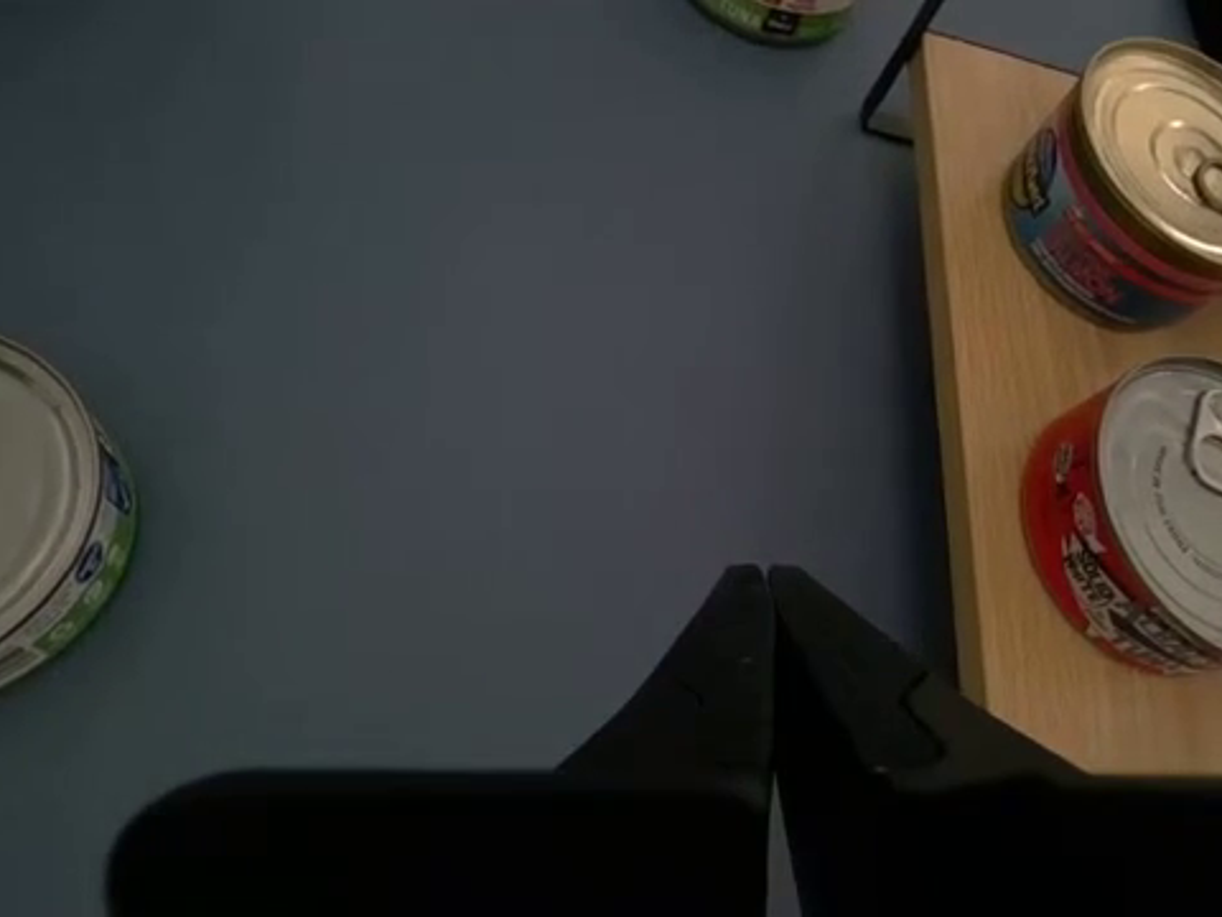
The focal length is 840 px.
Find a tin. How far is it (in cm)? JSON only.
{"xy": [1187, 497], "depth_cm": 21.5}
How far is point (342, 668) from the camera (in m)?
0.214
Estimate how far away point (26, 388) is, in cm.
18.8
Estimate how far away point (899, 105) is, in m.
0.345
